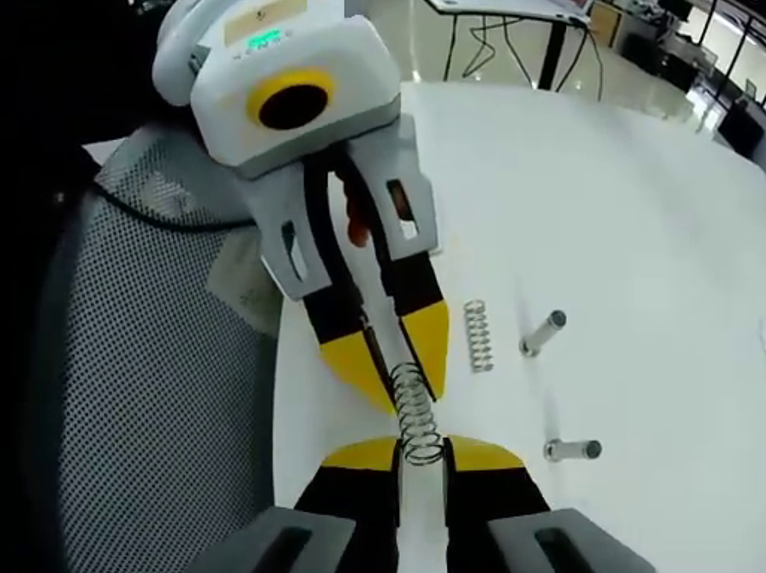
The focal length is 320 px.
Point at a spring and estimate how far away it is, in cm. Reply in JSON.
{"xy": [477, 322], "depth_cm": 23.9}
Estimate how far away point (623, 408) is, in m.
0.203
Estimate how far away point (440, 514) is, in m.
0.178
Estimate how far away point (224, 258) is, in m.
0.221
